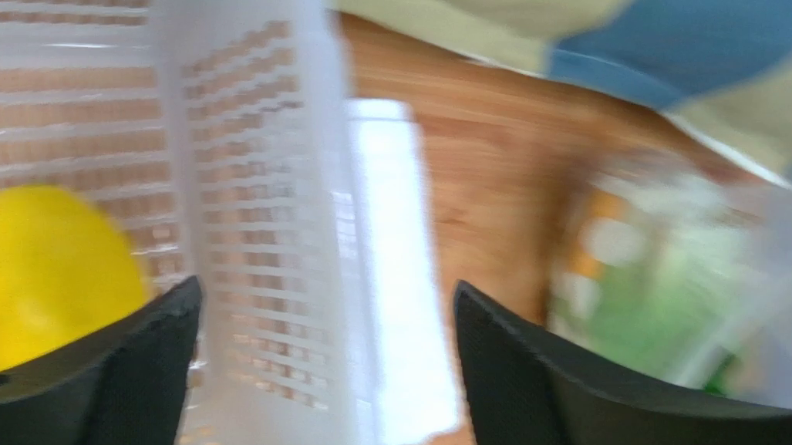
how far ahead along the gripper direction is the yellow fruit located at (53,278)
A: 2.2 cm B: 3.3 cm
A
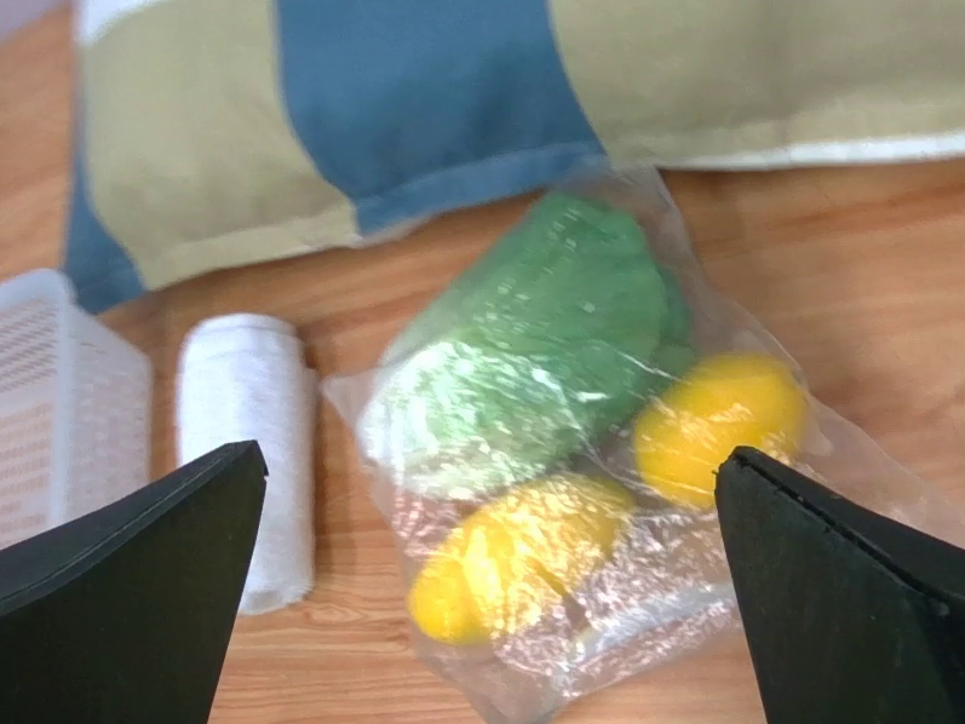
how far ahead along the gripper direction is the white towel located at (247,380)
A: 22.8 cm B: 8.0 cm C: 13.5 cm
A
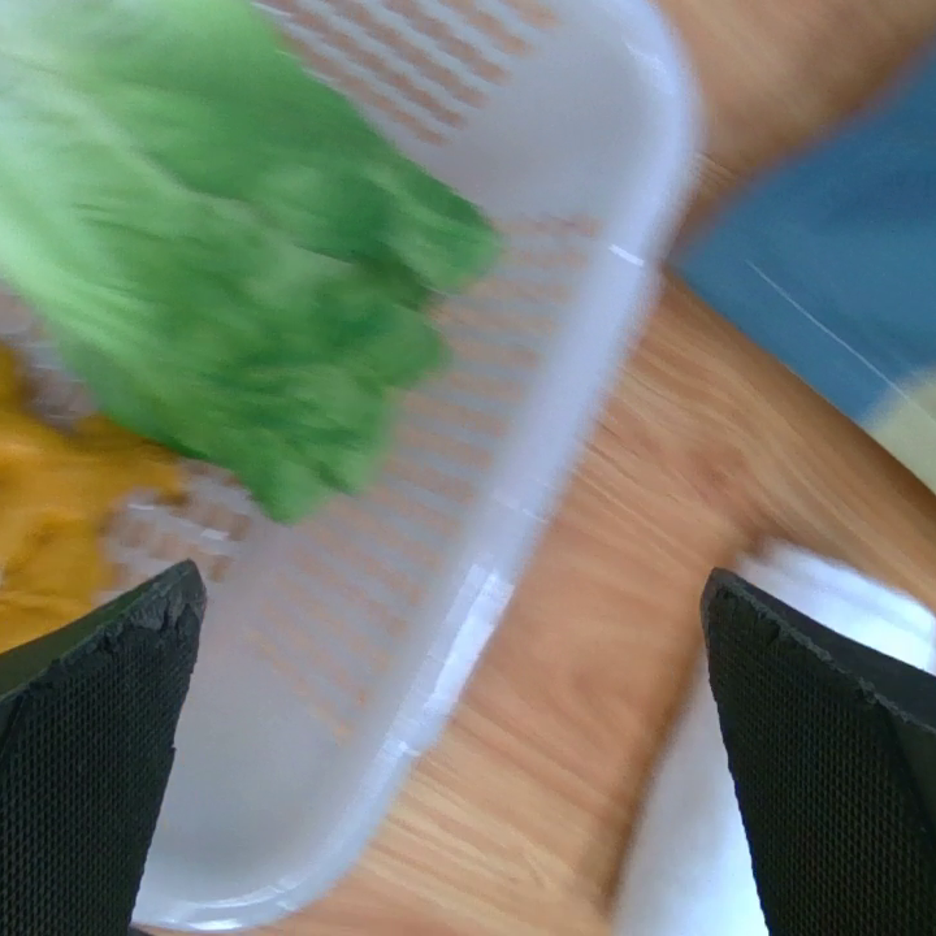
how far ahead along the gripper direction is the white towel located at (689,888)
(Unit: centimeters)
0.5 cm
